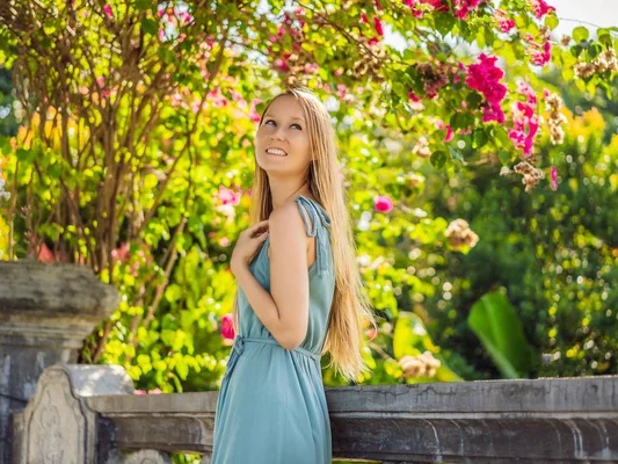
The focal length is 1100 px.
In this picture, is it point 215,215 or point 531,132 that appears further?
point 215,215

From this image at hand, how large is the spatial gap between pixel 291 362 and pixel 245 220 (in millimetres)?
3920

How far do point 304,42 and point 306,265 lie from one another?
7.55 feet

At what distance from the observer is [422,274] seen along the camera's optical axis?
15.6 meters

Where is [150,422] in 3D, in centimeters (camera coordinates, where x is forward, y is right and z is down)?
(366, -53, 63)

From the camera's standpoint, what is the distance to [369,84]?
510 cm

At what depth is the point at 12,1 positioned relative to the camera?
15.2 ft

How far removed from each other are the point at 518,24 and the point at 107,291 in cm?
192

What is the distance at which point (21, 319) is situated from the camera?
444 centimetres

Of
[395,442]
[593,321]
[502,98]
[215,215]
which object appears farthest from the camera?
[593,321]

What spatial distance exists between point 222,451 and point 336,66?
2.30 metres

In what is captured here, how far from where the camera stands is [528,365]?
13.2m

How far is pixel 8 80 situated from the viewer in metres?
14.6

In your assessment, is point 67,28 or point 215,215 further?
point 215,215

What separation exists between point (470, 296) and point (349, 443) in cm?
1270

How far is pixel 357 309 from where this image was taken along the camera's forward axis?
9.77 ft

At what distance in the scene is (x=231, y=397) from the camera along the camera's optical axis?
2.77m

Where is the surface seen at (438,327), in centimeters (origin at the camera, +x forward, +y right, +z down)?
(1514, 178, 131)

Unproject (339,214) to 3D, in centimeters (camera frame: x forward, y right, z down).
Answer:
(290, 8, -5)

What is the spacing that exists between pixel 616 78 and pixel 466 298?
11.3 m

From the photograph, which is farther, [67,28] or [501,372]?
[501,372]

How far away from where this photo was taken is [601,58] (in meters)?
3.97

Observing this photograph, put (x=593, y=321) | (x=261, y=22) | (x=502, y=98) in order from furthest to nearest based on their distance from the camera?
(x=593, y=321) → (x=261, y=22) → (x=502, y=98)
